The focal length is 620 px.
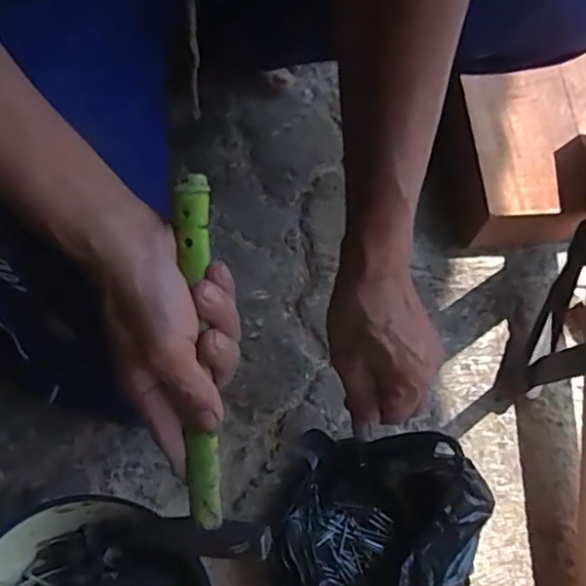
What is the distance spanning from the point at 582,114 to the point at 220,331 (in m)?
0.44

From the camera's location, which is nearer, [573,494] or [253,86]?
[573,494]

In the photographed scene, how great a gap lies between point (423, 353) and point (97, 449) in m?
0.30

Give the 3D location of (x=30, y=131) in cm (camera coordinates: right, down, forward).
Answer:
(-14.6, -8.8, 35.2)

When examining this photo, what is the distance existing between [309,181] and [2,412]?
14.44 inches

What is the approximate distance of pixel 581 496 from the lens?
1.663 feet

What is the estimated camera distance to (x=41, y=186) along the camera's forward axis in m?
0.34

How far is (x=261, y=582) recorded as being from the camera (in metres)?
0.49

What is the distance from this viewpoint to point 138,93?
443 mm

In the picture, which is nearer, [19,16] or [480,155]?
[19,16]

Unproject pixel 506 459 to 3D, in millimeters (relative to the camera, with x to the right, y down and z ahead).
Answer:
(193, 152, 546)

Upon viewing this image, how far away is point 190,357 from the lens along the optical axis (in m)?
0.35

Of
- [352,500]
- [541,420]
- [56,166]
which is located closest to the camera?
[56,166]

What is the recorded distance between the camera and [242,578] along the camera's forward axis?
48.8 cm

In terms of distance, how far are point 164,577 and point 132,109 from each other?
337mm

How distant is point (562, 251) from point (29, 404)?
0.53m

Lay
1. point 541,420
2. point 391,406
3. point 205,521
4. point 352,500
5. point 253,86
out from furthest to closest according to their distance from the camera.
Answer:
point 253,86 > point 541,420 > point 352,500 > point 391,406 > point 205,521

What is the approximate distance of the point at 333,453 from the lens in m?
0.52

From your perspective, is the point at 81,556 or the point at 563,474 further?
the point at 563,474

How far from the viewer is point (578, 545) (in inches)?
19.91

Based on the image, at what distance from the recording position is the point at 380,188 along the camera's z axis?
1.301ft

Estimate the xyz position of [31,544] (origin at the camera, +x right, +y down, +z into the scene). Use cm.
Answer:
(-20.0, 19.2, 44.7)
